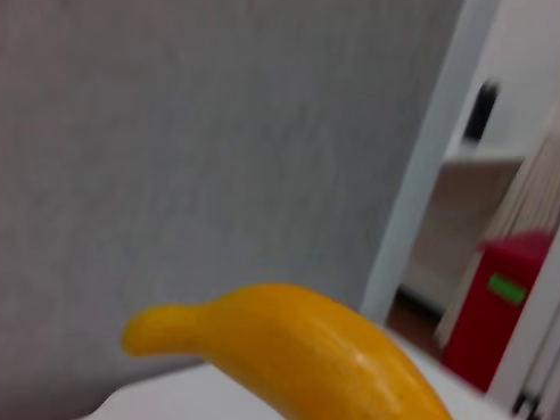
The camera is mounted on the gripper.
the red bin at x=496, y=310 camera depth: 218 cm
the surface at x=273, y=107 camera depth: 63 cm
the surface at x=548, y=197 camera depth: 277 cm
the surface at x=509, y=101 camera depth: 303 cm
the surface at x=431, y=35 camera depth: 75 cm
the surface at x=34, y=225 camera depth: 51 cm
